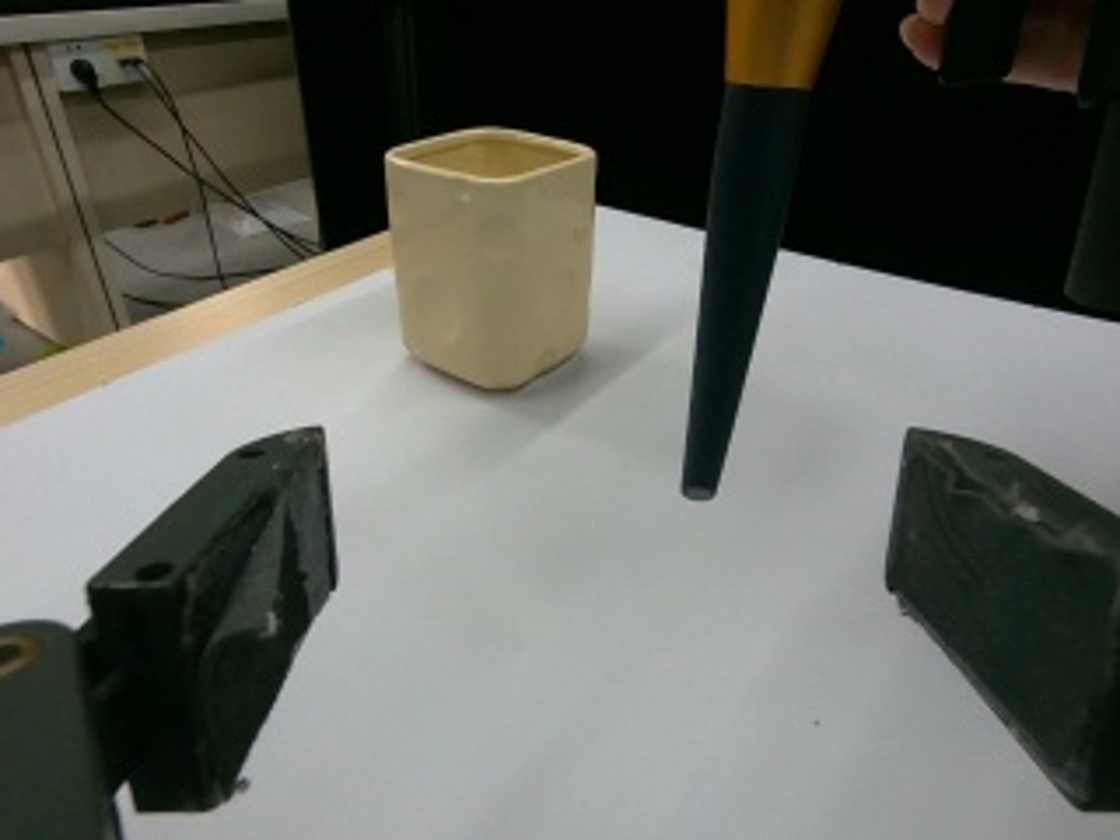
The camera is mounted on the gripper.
> What's the camera depth reading for the cup?
344 mm from the camera.
> the cup, width
About 97 mm, judging by the image.
> Whats the length of the cup
around 138 mm
